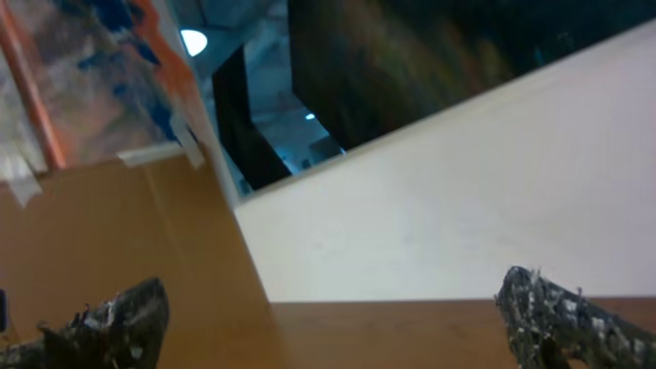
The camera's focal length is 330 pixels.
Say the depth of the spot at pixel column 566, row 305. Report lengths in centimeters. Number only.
6.8
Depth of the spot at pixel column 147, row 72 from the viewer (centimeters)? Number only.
109.8
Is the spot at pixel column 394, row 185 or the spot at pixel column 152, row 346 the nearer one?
spot at pixel column 152, row 346
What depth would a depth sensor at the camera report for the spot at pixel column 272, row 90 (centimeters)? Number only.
115.3
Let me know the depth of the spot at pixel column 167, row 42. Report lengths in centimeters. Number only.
118.1
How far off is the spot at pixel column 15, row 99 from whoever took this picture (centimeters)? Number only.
84.5
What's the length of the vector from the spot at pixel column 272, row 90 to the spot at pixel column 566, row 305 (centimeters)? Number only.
116.2
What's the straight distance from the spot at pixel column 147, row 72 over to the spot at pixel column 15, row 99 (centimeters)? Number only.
35.8
